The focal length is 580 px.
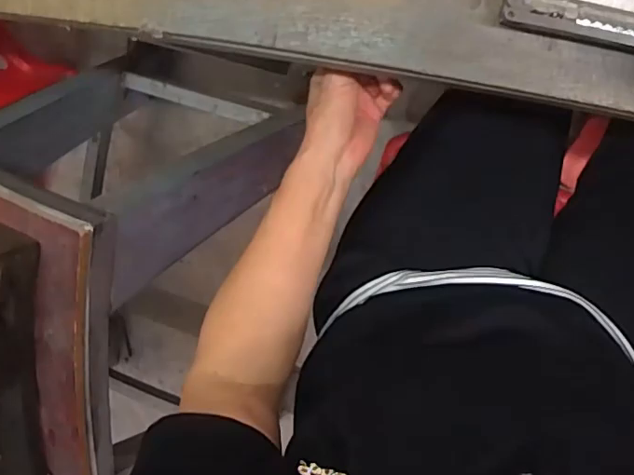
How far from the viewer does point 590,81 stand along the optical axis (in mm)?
331

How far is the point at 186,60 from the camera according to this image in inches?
41.64

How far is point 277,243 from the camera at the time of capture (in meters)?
0.450

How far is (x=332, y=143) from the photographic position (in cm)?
45.2

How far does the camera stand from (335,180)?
1.510 ft

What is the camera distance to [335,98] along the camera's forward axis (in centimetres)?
44.7

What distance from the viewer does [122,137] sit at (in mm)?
1127
